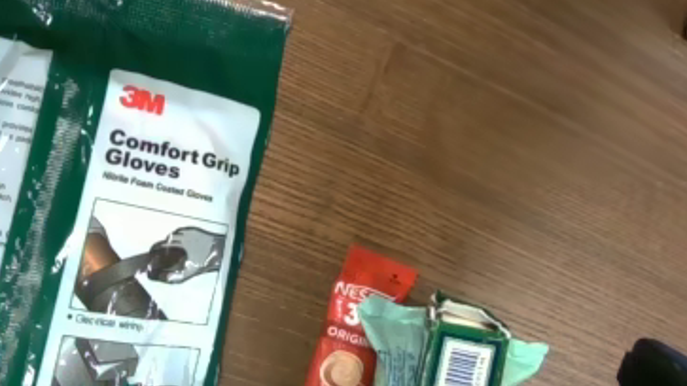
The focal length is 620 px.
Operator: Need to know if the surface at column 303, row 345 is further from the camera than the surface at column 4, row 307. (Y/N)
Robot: Y
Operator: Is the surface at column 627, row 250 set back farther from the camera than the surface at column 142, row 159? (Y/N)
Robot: Y
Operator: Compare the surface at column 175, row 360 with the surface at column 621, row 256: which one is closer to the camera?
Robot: the surface at column 175, row 360
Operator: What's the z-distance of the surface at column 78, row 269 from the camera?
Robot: 20.6 centimetres
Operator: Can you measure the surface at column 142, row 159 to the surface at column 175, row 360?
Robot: 7.4 centimetres
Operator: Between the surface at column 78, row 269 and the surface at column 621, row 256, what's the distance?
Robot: 26.1 centimetres
